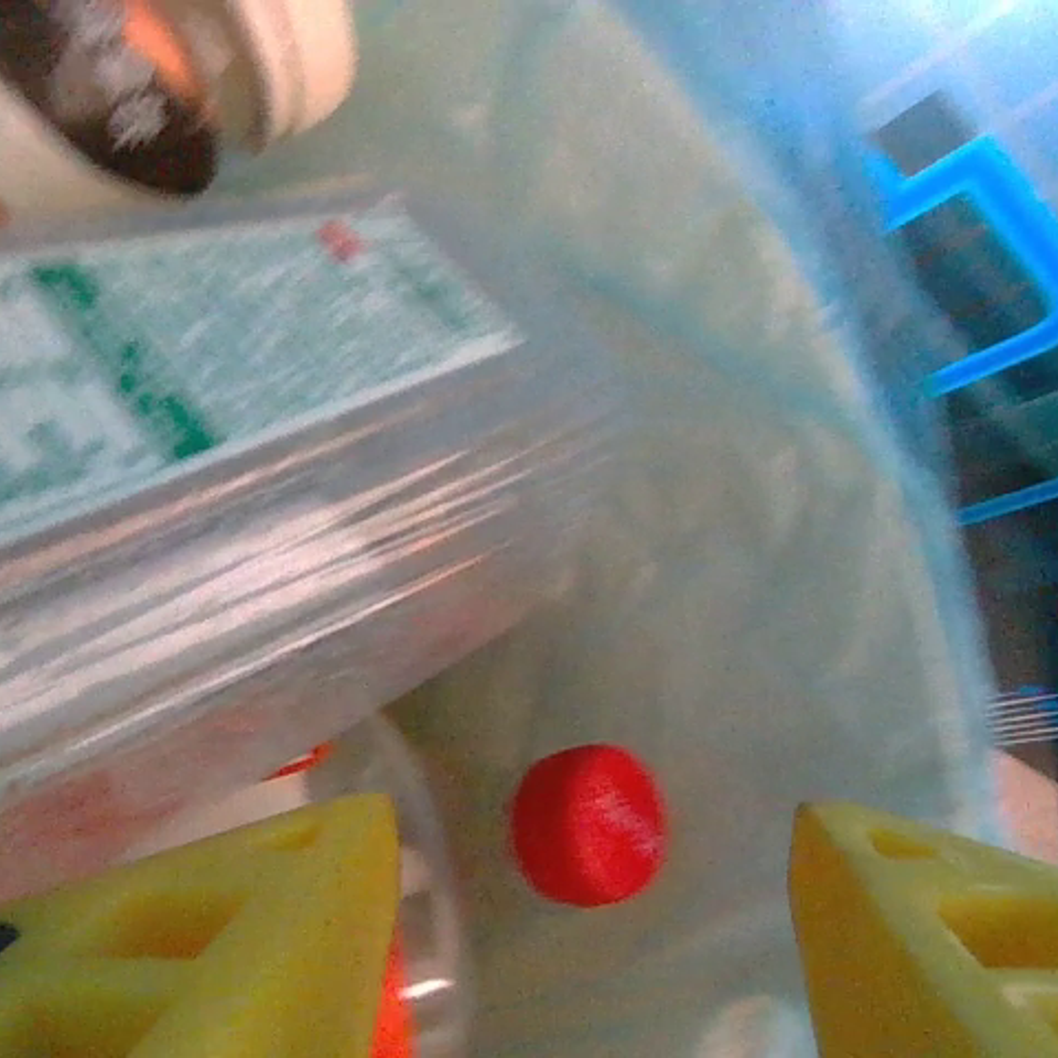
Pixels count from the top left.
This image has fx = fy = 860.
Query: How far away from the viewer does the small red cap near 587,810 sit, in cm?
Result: 16.7 centimetres.
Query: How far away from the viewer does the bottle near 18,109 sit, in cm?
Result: 12.2 centimetres.
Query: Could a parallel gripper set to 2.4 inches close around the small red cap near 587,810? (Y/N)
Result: Y.
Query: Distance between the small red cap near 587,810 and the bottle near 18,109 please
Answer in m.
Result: 0.148 metres.
